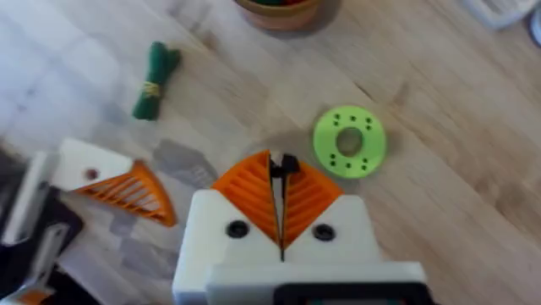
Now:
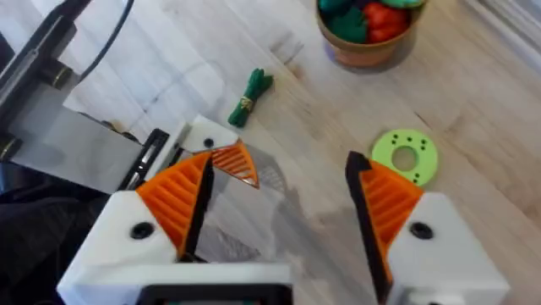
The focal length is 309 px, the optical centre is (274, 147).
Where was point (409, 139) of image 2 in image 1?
[353, 118]
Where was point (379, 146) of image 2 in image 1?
[320, 130]
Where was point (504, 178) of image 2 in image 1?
[452, 151]
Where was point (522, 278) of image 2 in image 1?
[470, 252]
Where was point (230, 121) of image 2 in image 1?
[135, 115]
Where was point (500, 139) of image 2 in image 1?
[449, 107]
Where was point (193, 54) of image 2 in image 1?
[70, 26]
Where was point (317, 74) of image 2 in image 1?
[237, 43]
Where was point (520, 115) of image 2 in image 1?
[469, 78]
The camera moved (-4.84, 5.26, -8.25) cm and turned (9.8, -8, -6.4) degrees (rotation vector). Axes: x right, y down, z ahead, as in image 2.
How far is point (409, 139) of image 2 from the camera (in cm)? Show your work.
Same point in image 1: (353, 118)
Lens distortion: small
Without the rotation = (353, 118) rotated by (-9.8, 8, 6.4) degrees = (401, 183)
Disparity in y = 183 - 139 = 44 px
Pixels from centre = 183 - 147 = 36 px
Depth = (focal length × move down - pixels from centre × move ahead) / disparity = (309 × 5.26 - 36 × (-8.25)) / 44 = (1625.34 - (-297)) / 44 = 1922.34 / 44 = 43.7 cm
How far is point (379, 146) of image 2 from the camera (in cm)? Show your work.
Same point in image 1: (320, 130)
Lens distortion: small
Without the rotation = (320, 130) rotated by (-9.8, 8, 6.4) degrees = (364, 191)
Disparity in y = 191 - 146 = 45 px
Pixels from centre = 191 - 147 = 44 px
Depth = (focal length × move down - pixels from centre × move ahead) / disparity = (309 × 5.26 - 44 × (-8.25)) / 45 = (1625.34 - (-363)) / 45 = 1988.34 / 45 = 44.2 cm
